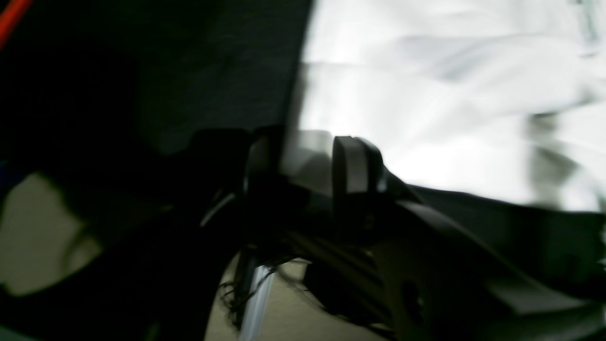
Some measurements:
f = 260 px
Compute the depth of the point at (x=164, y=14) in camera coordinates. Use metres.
About 0.110 m

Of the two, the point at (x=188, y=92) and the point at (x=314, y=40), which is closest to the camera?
The point at (x=188, y=92)

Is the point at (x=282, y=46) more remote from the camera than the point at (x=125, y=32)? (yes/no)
Yes

